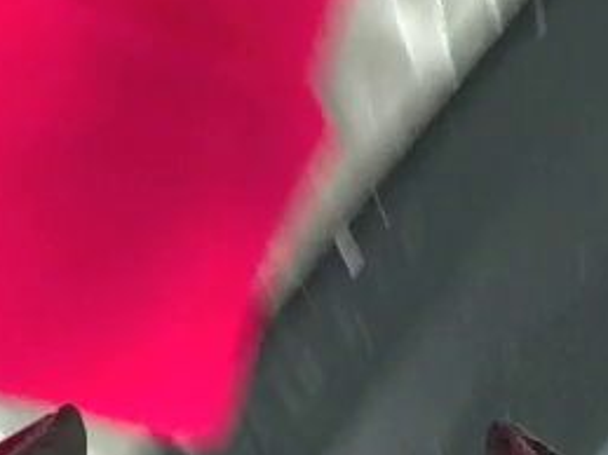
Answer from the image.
Operator: Checking: how far is the surface at (491, 80) from my camera right now?
Robot: Estimated at 24.0 cm.
Operator: Relative to the camera, is the surface at (231, 294) nearer than the surface at (585, 137)? (Y/N)
Robot: Y
Operator: Which lies at a shorter distance from the camera: the surface at (564, 102) or the surface at (221, 177)?
Robot: The surface at (221, 177) is nearer the lens.
Operator: Between the surface at (491, 80) and the surface at (463, 109), what's the distance?
Robot: Somewhere around 1.1 cm.
Operator: How far does the surface at (463, 109) lie from the point of view of this shot?
Robot: Close to 23.9 cm.
